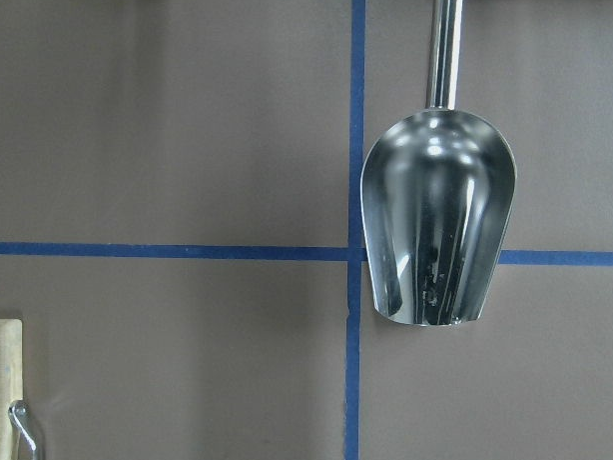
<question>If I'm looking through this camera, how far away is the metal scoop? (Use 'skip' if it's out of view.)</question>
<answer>Approximately 30.9 centimeters.</answer>
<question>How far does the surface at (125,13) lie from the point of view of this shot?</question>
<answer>Approximately 36.4 centimeters.</answer>
